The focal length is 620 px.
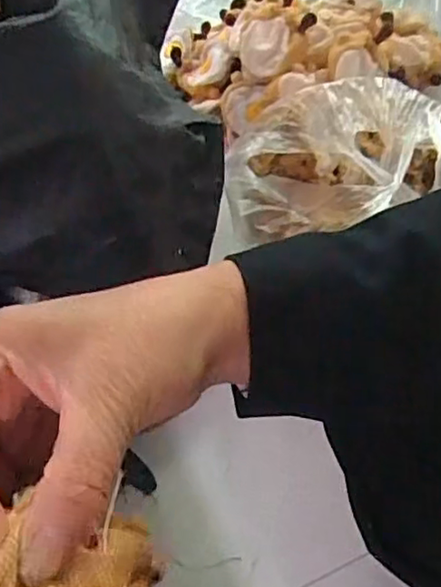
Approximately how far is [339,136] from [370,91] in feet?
0.262

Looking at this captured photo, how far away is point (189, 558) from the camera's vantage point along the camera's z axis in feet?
2.068

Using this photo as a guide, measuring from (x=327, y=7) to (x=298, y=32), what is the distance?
0.155 metres

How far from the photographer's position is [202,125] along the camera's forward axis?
531 mm

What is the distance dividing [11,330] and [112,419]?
4.8 centimetres

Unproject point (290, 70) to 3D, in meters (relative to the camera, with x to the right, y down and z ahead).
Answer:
(0.092, -0.296, 0.848)

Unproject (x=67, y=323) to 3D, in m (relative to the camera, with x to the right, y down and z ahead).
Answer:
(-0.053, 0.011, 0.210)

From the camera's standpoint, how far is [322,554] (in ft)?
2.071

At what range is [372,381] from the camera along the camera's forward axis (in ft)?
1.124

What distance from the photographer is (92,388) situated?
193 millimetres

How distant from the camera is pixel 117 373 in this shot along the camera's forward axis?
19.8 cm

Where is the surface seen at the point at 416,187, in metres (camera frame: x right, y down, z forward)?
(0.247, -0.132, 0.804)

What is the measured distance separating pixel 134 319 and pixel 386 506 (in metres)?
0.231

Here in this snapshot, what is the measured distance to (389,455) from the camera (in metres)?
0.356

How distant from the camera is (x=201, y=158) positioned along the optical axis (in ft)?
1.711

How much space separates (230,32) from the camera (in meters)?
0.934
